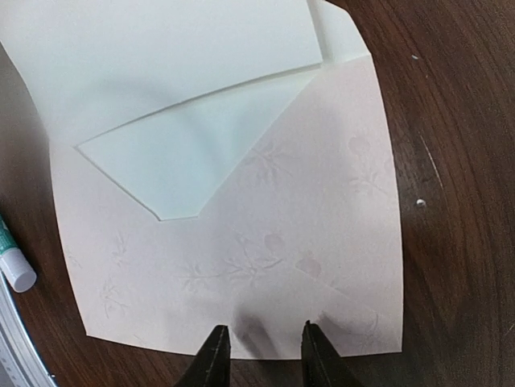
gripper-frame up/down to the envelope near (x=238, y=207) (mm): 42 up
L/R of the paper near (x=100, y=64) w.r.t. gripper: left
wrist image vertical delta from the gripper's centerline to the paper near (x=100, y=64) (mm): 101 up
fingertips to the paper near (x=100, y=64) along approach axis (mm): 63
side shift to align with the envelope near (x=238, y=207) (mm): 10 left
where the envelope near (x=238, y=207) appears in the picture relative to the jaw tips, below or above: above
